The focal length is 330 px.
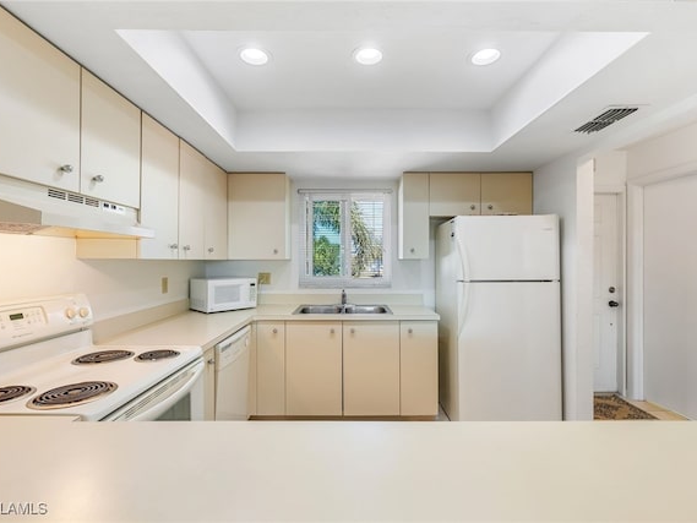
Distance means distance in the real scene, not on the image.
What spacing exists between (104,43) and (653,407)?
4.31m

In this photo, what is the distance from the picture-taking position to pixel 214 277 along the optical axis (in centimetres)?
316

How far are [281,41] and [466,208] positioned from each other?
1.87 metres

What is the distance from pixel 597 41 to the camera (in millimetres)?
1295

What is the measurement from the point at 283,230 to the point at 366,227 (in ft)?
2.66

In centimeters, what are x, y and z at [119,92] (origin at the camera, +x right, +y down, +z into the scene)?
(-102, -75, 151)

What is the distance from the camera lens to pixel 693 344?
249cm

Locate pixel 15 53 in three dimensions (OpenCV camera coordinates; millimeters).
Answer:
(-1023, -640, 1041)

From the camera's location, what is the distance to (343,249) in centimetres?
321

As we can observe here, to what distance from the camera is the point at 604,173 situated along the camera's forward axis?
2.92m

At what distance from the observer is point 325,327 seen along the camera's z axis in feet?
8.33

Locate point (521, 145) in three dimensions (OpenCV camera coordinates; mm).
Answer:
(1119, -753, 2135)

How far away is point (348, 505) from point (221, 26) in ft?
4.42

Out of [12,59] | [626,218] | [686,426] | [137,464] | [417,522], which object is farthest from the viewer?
[626,218]

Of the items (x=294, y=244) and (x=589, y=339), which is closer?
(x=589, y=339)

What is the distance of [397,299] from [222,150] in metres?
1.93

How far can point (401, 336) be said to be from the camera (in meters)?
2.53

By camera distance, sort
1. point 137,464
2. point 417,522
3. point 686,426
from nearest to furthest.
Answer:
point 417,522, point 137,464, point 686,426

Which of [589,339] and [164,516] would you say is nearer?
[164,516]

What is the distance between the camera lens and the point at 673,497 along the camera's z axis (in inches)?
20.7

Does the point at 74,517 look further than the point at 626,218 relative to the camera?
No

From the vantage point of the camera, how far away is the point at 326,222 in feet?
10.6

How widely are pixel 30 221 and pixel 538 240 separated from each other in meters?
2.65
